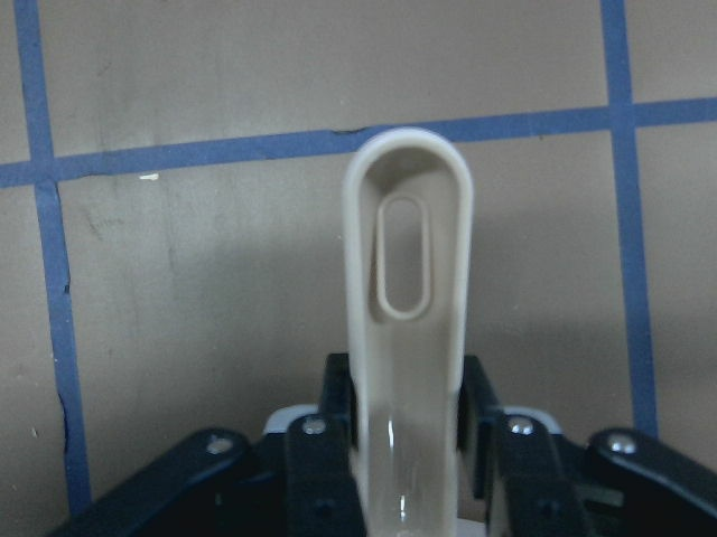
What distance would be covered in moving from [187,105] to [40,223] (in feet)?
0.265

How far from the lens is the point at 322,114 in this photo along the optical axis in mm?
219

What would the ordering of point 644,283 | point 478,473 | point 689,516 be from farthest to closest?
point 644,283 > point 478,473 > point 689,516

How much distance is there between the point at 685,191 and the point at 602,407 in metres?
0.095

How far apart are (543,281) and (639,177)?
58 mm

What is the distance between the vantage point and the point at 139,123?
0.729ft

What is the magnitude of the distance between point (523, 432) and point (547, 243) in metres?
0.126

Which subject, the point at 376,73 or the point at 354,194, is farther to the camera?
the point at 376,73

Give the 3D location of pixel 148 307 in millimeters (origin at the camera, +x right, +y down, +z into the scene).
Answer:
(-91, 17, 219)

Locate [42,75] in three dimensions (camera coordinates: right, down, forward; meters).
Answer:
(-0.140, -0.084, 0.225)

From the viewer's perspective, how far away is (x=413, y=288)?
0.213 metres

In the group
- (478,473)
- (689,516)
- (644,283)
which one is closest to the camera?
(689,516)

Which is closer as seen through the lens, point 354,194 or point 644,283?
point 354,194

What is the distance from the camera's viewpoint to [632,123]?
214 mm

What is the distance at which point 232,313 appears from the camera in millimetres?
218

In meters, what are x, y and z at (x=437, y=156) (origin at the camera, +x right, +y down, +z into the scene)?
(0.020, -0.029, 0.137)

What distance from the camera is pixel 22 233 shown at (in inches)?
8.78

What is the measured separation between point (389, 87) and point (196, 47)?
0.085m

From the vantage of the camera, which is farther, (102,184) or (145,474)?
(102,184)

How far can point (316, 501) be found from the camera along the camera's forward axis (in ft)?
0.274

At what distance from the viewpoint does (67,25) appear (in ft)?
0.737

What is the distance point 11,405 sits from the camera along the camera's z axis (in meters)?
0.220
